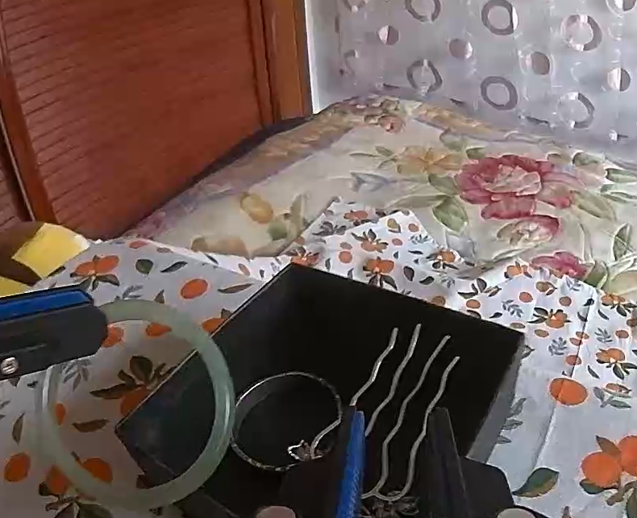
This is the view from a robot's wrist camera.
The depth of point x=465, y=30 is 180.2 centimetres.
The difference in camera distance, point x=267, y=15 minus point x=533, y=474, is 101.9 centimetres.
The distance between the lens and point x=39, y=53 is 75.2 centimetres.
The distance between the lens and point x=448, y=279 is 71.3 centimetres.
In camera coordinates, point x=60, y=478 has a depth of 22.7 centimetres.
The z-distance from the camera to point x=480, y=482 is 8.6 centimetres.
